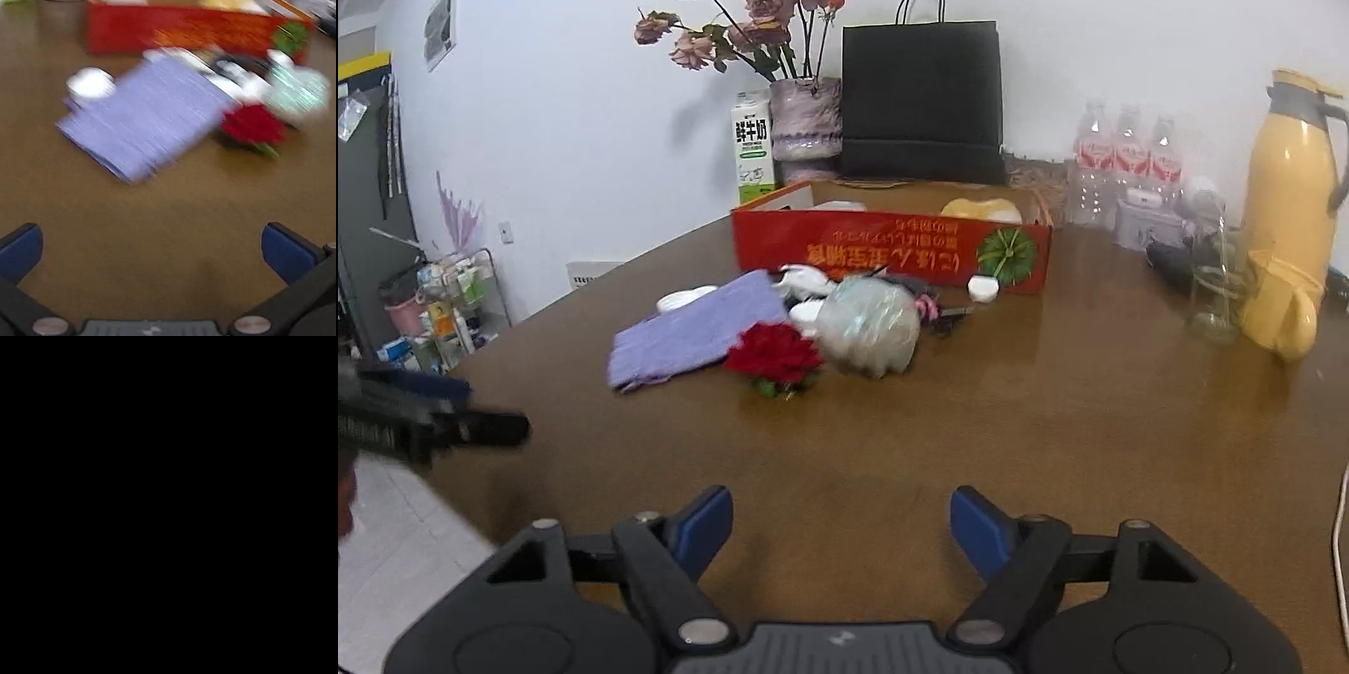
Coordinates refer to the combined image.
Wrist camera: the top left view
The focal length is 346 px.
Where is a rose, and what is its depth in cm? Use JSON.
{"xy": [253, 125], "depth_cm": 28.2}
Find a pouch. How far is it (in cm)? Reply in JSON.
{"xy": [147, 118], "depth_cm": 30.2}
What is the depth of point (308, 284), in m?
0.07
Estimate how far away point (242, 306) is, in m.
0.18
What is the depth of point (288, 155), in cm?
29.8
